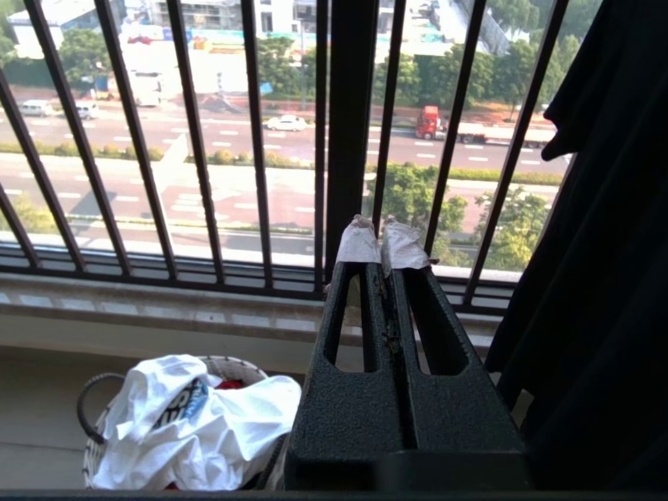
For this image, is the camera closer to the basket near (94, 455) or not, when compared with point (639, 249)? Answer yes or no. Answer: No
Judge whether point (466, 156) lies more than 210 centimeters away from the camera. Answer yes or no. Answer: No
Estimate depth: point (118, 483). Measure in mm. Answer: 768 millimeters
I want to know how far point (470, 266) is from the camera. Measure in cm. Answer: 111.5 centimeters
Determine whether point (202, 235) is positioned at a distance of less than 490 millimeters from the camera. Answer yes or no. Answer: No
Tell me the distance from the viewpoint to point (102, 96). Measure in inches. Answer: 35.3 inches
